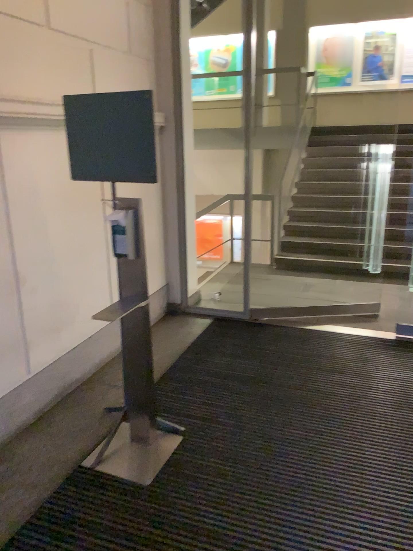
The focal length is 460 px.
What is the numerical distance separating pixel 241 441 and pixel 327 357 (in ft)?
4.04

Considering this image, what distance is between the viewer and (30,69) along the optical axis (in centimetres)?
245

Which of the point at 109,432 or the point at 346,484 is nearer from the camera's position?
the point at 346,484

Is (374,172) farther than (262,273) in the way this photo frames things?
No

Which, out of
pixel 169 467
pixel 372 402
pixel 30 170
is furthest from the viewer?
pixel 372 402

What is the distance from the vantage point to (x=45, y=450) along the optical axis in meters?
2.46

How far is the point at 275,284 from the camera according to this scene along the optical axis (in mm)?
4480

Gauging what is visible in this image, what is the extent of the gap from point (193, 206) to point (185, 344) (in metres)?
1.46

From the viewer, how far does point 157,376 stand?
10.5 feet

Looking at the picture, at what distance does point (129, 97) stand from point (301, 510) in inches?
80.6

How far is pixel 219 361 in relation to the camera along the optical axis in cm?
344

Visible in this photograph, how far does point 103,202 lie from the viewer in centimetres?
313

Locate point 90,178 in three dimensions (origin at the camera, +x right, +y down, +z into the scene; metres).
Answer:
(-0.56, -0.44, 2.23)

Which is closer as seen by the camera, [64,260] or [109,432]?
[109,432]

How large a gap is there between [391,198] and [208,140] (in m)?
1.72

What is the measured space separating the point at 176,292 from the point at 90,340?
137 cm

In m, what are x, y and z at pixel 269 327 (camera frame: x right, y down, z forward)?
(0.56, 0.51, 4.04)

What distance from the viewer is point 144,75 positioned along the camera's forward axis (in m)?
3.64

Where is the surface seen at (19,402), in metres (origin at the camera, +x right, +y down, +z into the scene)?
(-1.05, 0.75, 2.58)

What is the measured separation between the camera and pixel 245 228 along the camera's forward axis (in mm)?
4035

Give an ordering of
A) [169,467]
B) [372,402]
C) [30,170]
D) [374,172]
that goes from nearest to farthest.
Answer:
1. [169,467]
2. [30,170]
3. [372,402]
4. [374,172]

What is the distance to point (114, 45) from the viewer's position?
10.5ft

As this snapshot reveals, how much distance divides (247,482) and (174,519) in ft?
1.32
